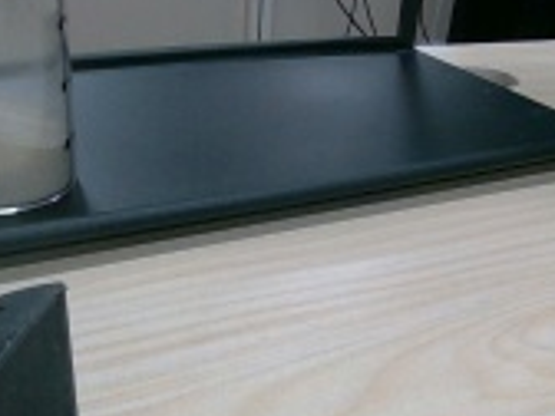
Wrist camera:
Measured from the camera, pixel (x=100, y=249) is 10.1in away.
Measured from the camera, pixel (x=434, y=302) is 9.4in away.
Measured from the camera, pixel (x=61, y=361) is 3.8in away.
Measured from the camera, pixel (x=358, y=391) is 7.7in away.
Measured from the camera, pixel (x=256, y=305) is 9.1in away.
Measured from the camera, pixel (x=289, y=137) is 13.5in away.
